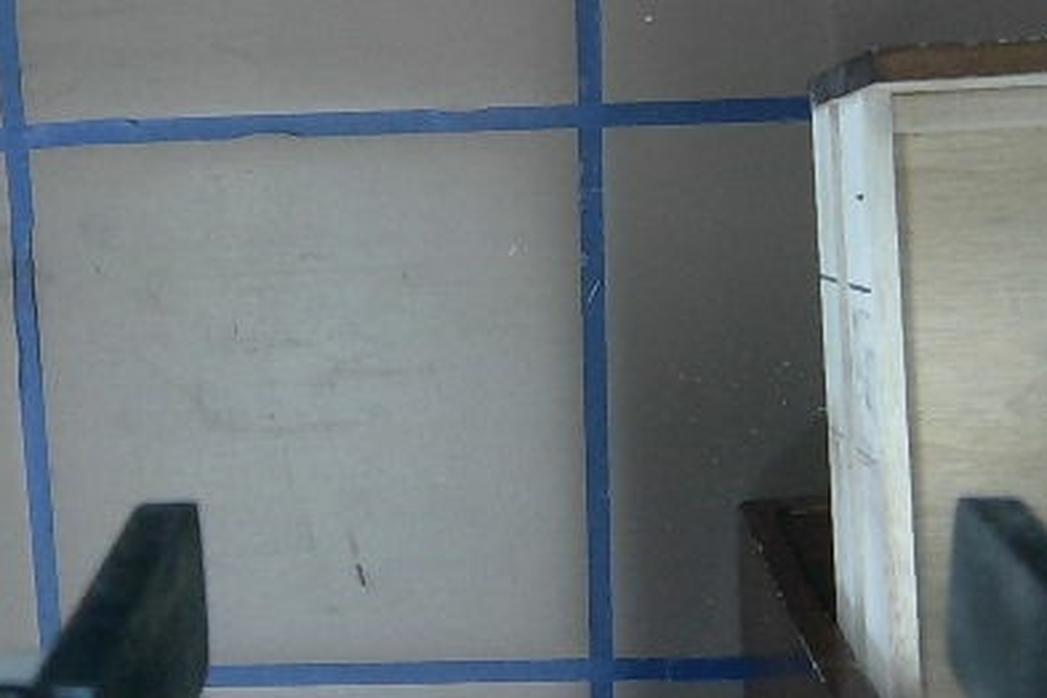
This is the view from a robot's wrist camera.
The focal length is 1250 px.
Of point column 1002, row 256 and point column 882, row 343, point column 882, row 343 is higher.
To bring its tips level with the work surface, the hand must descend 35.2 centimeters.
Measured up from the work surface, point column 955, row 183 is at 12.6 centimeters.
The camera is 50.7 centimeters above the work surface.
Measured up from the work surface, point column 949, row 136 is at 13.0 centimeters.
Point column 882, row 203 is 16.0 centimeters above the work surface.
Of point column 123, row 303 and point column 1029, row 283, point column 1029, row 283 is higher.
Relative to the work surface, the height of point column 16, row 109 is 0.0 centimeters.
